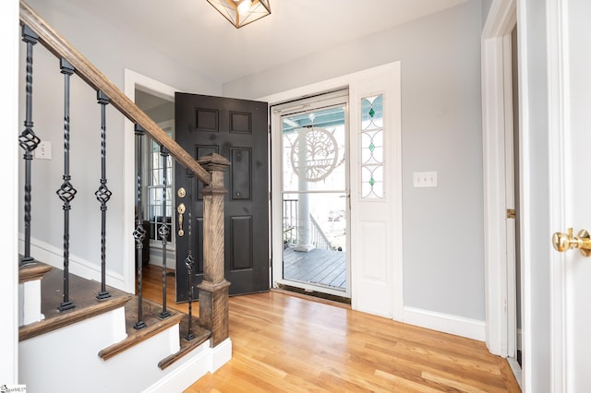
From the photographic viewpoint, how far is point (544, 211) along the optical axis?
0.93 metres

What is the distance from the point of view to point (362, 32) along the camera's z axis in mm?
2227

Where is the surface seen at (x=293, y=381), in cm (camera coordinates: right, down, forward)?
(-1, 106, 137)

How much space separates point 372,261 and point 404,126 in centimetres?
123

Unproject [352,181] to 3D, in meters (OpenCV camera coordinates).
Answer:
(0.55, -0.15, 2.33)

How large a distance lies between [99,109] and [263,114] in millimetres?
1549

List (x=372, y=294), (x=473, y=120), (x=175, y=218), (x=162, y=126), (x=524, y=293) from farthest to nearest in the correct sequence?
(x=162, y=126) > (x=175, y=218) > (x=372, y=294) > (x=473, y=120) > (x=524, y=293)

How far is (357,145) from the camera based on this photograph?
2.29m

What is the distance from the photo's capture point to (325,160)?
2.64m

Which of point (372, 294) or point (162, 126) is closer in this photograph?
point (372, 294)

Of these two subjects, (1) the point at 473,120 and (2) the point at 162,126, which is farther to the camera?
(2) the point at 162,126

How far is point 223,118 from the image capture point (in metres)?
2.68

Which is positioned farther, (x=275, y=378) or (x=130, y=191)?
(x=130, y=191)

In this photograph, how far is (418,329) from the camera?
1939 mm

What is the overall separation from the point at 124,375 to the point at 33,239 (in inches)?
58.9

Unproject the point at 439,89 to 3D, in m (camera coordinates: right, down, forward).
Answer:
(1.16, -0.87, 1.95)

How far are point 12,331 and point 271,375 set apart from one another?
3.96 ft

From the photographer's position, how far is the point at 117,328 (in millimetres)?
1046

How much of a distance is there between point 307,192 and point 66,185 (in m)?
2.15

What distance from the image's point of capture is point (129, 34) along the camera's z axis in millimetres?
2287

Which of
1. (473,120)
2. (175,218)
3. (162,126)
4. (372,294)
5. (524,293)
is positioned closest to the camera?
(524,293)

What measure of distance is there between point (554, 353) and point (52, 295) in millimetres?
1975

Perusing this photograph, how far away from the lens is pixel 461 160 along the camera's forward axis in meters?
1.88
